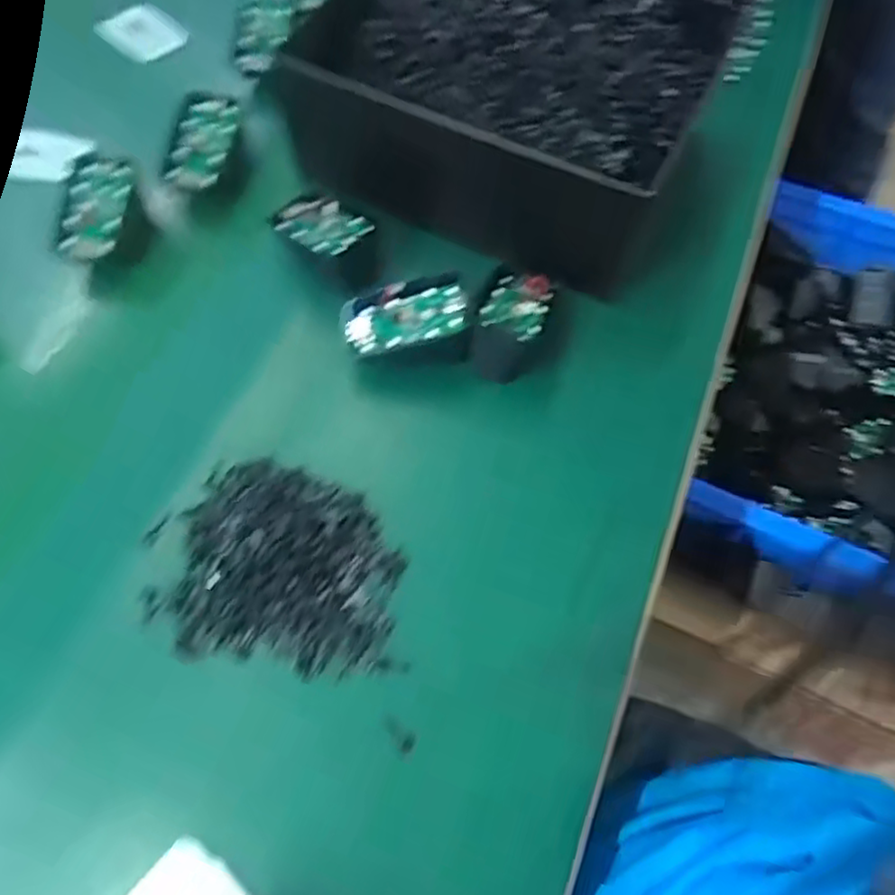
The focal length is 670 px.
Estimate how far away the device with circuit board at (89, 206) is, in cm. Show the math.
Edge pixels: (107, 155), (78, 262)
True span ≈ 6.9 cm
Span in the image = √((107 - 78)² + (262 - 155)²) = 111 px
Depth = focal length · true span / span in the image = 670 · 6.9 / 111 = 41.6 cm
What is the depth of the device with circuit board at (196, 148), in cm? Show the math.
Edge pixels: (217, 95), (184, 192)
True span ≈ 6.8 cm
Span in the image = √((217 - 184)² + (192 - 95)²) = 102 px
Depth = focal length · true span / span in the image = 670 · 6.8 / 102 = 44.7 cm
